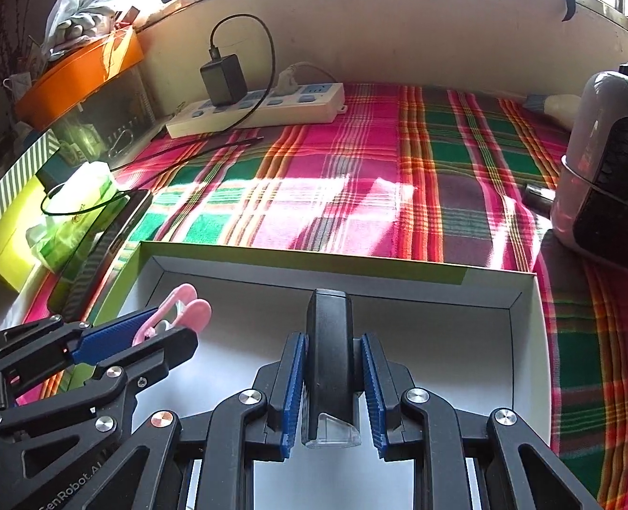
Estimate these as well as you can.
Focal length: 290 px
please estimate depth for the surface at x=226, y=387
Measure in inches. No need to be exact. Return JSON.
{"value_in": 6}
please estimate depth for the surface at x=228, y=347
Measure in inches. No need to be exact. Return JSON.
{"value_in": 6}
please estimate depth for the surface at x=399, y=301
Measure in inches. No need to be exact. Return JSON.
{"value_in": 6}
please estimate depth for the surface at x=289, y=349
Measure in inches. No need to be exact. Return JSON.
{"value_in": 4}
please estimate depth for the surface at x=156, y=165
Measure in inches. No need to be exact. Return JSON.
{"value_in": 13}
